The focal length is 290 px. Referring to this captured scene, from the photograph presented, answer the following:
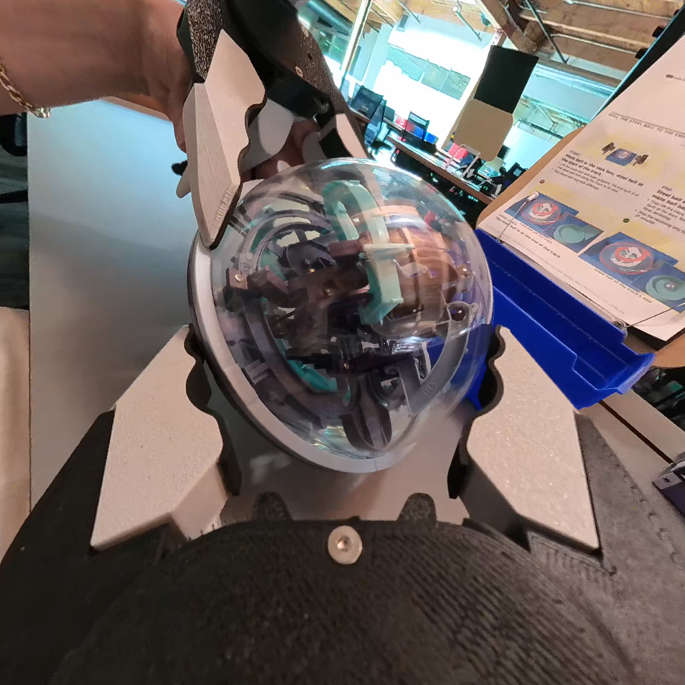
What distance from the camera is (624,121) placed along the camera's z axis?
1.376ft

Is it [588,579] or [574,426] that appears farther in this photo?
[574,426]

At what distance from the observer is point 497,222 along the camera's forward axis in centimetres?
46.5

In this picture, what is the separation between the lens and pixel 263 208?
0.401 ft

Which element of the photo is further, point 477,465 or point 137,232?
point 137,232

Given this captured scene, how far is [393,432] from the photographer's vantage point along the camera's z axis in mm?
118

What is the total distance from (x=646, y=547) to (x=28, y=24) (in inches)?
12.81

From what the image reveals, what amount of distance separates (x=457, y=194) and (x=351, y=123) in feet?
6.945

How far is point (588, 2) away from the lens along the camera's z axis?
4.656 m

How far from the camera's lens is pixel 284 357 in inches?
4.43

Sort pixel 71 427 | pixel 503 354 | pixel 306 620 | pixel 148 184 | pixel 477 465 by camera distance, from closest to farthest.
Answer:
pixel 306 620 < pixel 477 465 < pixel 503 354 < pixel 71 427 < pixel 148 184

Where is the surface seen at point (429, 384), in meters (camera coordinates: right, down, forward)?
(0.035, 0.016, 0.116)

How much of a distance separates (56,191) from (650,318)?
0.644 meters

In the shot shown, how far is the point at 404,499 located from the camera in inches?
7.61

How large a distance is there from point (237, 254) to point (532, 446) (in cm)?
11.7

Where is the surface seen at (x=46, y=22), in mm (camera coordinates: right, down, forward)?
(-162, -176, 160)

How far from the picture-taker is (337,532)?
0.171ft

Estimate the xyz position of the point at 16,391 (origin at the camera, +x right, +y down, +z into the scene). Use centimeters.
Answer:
(-21.5, 3.2, 19.5)

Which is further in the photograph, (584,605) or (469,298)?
(469,298)

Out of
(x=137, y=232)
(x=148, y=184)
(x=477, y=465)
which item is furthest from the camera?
(x=148, y=184)

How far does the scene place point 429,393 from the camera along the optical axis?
0.384ft

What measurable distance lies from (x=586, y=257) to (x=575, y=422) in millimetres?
445

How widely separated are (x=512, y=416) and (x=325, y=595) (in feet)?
0.203
